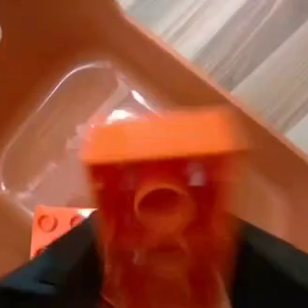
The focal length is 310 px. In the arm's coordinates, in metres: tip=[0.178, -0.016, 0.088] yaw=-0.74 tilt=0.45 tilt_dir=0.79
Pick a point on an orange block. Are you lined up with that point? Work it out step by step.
Orange block: at (163, 202)
Going straight down, the gripper lands at: (158, 225)
Error right in the picture ≈ -0.002 m
Error up in the picture ≈ 0.009 m
Picture right, in the arm's axes = (cos(yaw), sin(yaw)) = (cos(-0.74), sin(-0.74)) = (0.738, -0.674)
Picture up, in the arm's axes = (-sin(yaw), cos(yaw)) = (0.674, 0.738)
Move = error right × picture right + error up × picture up = -0.002 × (0.738, -0.674) + 0.009 × (0.674, 0.738) = (0.005, 0.008) m
New position = tip + move = (0.178, -0.016) + (0.005, 0.008) = (0.183, -0.008) m
Length of the move = √(0.005² + 0.008²) = 0.009 m
Lined up (within 0.02 m)? 0.009 < 0.02, so yes
